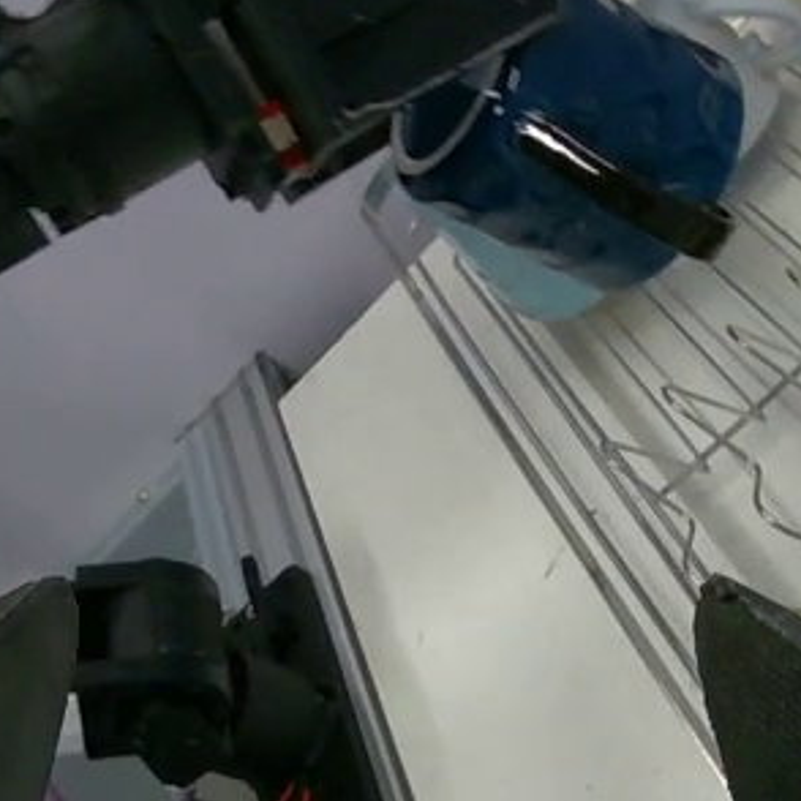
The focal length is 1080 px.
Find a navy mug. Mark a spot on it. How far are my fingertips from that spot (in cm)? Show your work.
Where the fingertips would meet: pixel (379, 576), depth ≈ 14.9 cm
Navy mug: pixel (581, 145), depth ≈ 30.9 cm
Ahead = object depth − fingertip depth = 30.9 − 14.9 = 16.0 cm
Right of the fingertips ≈ 5.7 cm
Down from the fingertips ≈ -10.5 cm
Distance = √(ahead² + right² + down²) = √(16.0² + 5.7² + (-10.5)²) = 20.0 cm
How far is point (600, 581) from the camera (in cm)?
47.9
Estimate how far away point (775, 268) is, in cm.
48.6
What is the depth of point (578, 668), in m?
0.47
